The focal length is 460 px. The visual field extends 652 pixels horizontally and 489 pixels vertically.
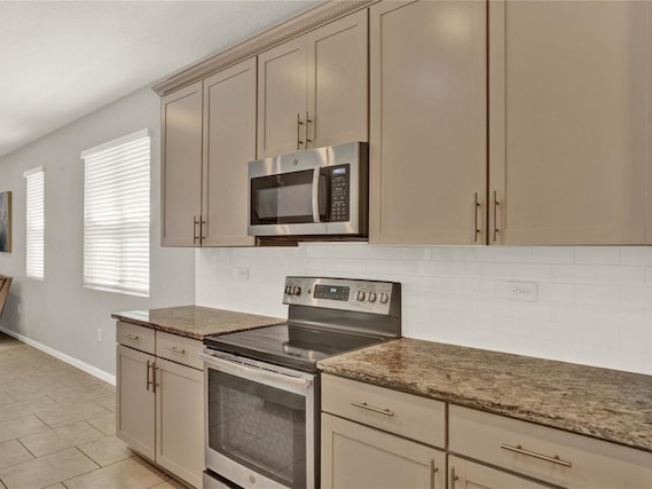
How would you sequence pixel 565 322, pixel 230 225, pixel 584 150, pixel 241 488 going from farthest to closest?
pixel 230 225 > pixel 241 488 > pixel 565 322 > pixel 584 150

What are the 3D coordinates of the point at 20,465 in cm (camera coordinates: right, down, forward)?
(-187, 135, 284)

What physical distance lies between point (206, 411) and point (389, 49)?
6.24ft

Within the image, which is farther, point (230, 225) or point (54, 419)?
point (54, 419)

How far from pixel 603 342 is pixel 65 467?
3.00 meters

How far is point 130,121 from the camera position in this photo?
13.5ft

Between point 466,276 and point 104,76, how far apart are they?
322 centimetres

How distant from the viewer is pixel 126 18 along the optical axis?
2.70 meters

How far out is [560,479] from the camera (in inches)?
47.6

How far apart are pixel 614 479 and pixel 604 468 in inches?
1.2

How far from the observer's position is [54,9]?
261 centimetres

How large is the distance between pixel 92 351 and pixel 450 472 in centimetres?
435

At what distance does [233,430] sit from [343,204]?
46.5 inches

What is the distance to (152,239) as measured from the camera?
3.87 m

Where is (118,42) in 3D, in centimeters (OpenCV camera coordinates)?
(-136, -132, 304)

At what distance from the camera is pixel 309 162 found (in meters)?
2.15

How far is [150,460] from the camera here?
2811 mm

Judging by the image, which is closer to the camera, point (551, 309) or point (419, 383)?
point (419, 383)

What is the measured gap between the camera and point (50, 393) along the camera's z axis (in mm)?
4216

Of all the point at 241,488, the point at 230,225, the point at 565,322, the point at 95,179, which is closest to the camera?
the point at 565,322

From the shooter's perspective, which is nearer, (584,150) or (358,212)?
(584,150)

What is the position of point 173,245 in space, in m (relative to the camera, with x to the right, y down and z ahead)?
(-1.00, 0.01, 3.04)

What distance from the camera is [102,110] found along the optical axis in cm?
452
